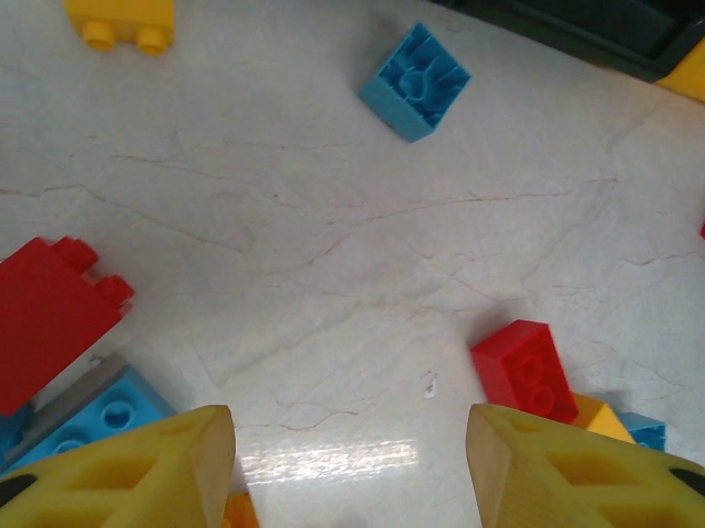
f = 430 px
1. I'm teleoperating. How do I nudge the gripper in its own frame to get to the blue lego at (647,431)? Roughly is fine.
Right: 6 in; down: 4 in; forward: 4 in
2. Which way, up or down in the wrist camera picture, should the jaws move so they point straight at the blue block at (420,81)?
Up
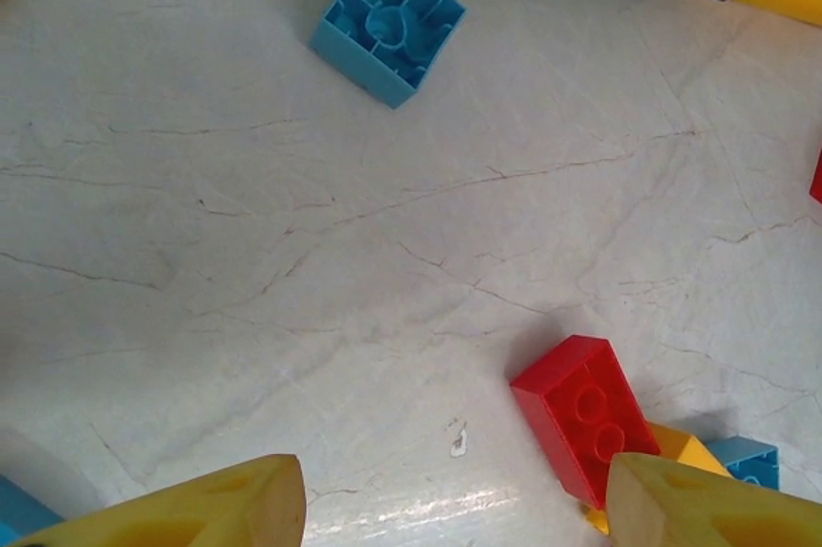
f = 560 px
3. I'm teleoperating. How do I nudge the gripper in its own frame to get to the blue block at (383,33)? Roughly is fine.
Left: 1 in; up: 2 in; forward: 4 in
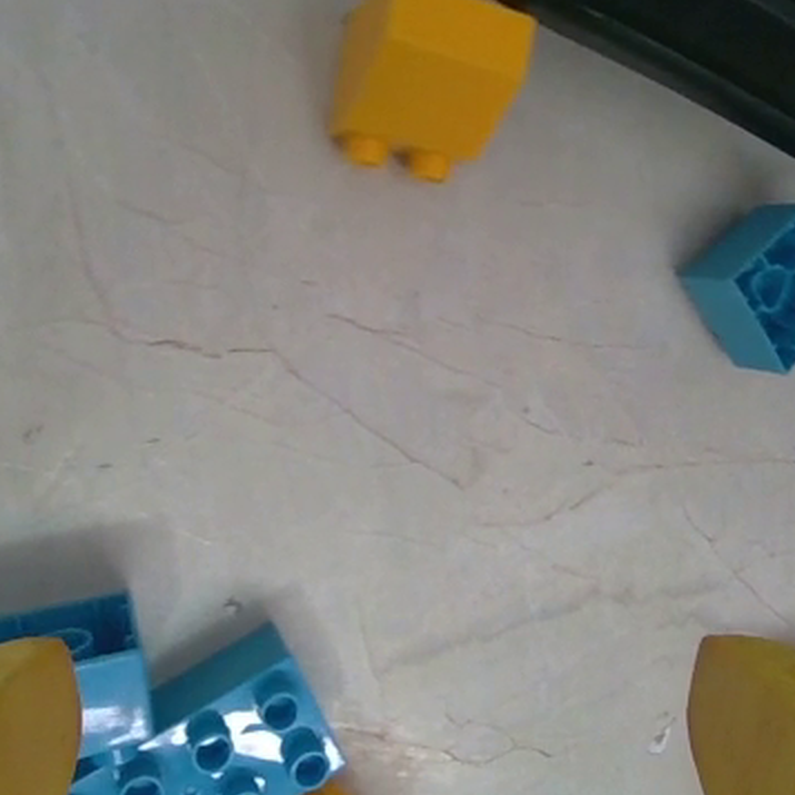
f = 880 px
4. I'm teleoperating. How do I nudge the gripper in its own frame to get to the yellow lego at (435,61)? Roughly is fine.
Right: 0 in; up: 2 in; forward: 5 in
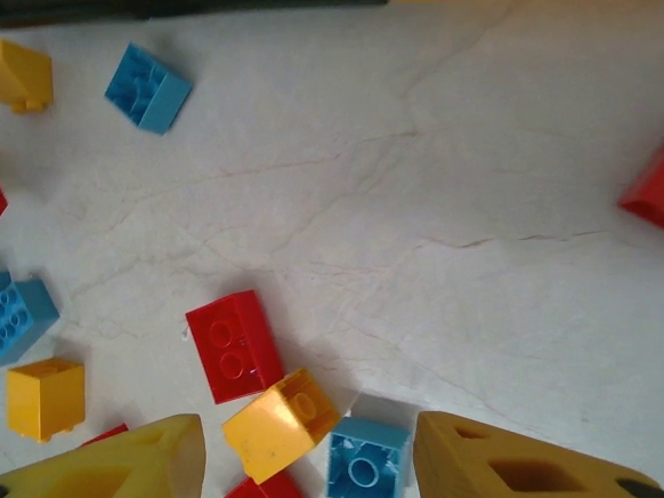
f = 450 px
5. I'm teleoperating. How do I nudge the gripper in its own frame to get to the blue lego at (147,90)? Roughly is fine.
Left: 3 in; up: 2 in; forward: 7 in
